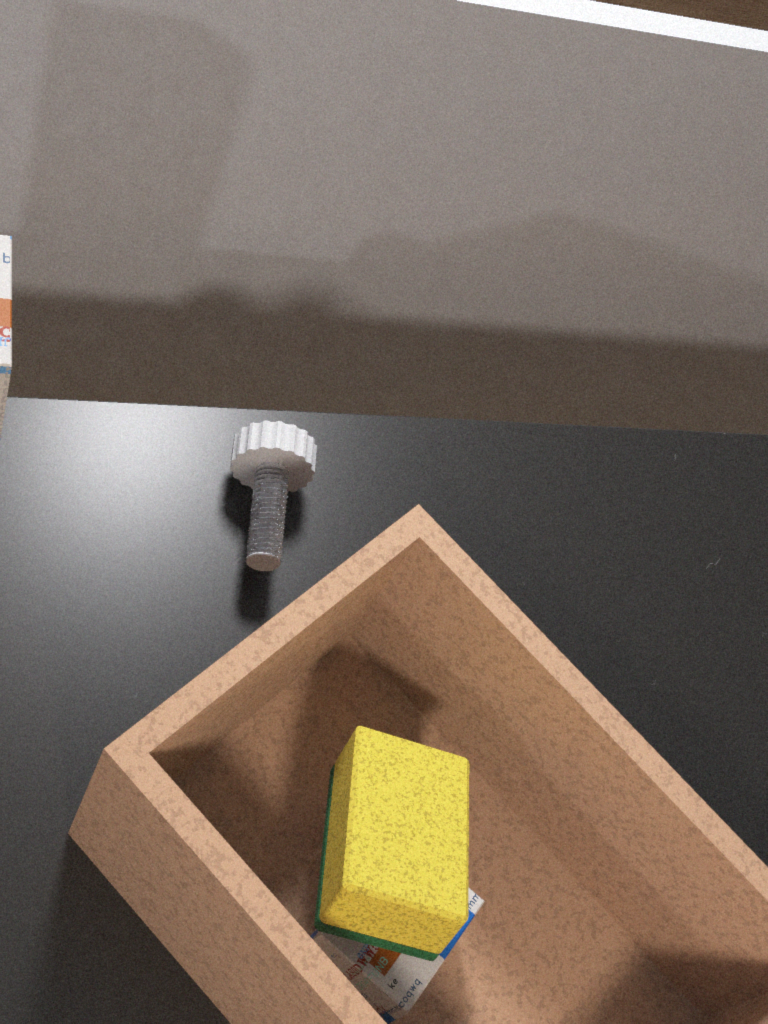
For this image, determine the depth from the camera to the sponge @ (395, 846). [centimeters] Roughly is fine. 61 centimetres
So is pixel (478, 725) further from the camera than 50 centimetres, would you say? yes
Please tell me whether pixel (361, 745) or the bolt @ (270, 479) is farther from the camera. the bolt @ (270, 479)
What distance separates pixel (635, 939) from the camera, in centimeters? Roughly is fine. 72 centimetres
